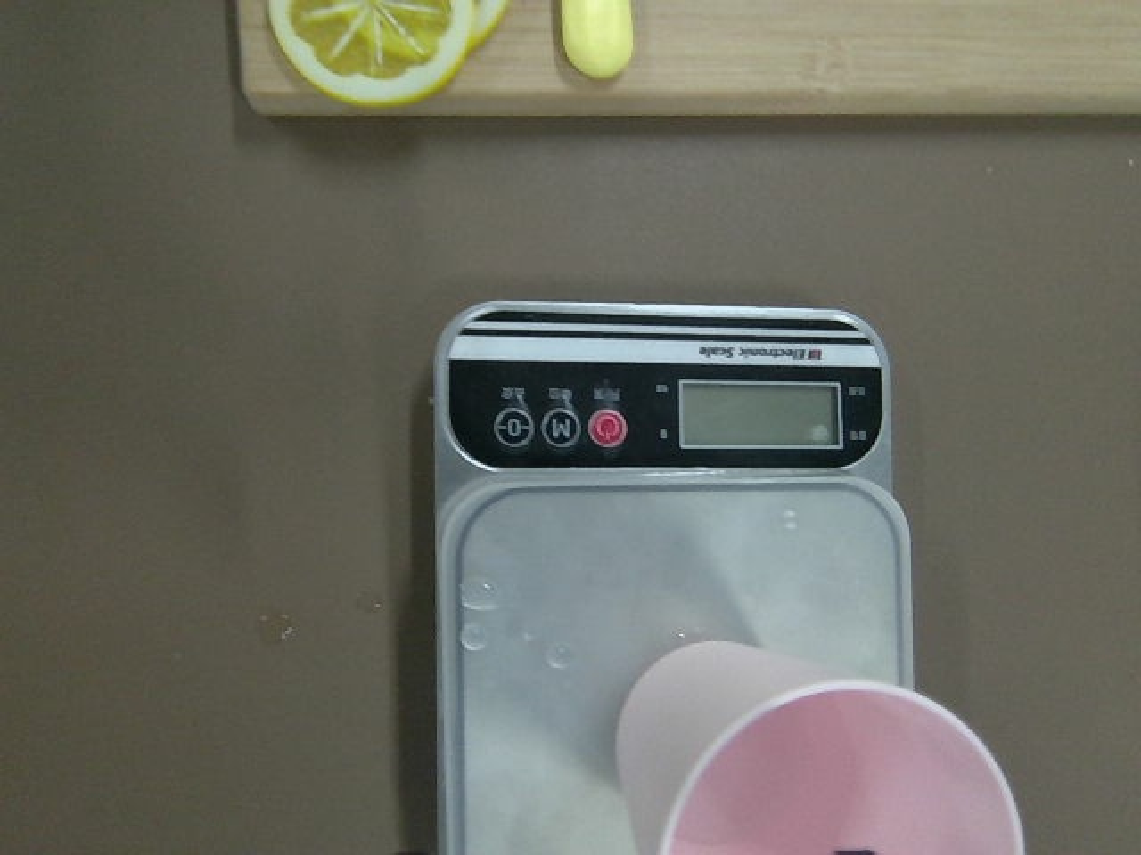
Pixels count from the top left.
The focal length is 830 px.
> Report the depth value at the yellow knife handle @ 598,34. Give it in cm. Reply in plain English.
25.4 centimeters from the camera.
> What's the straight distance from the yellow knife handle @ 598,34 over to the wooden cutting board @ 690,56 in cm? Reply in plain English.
Straight line: 3.3 centimeters.
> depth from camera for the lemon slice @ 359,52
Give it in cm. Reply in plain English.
Somewhere near 24.4 centimeters.
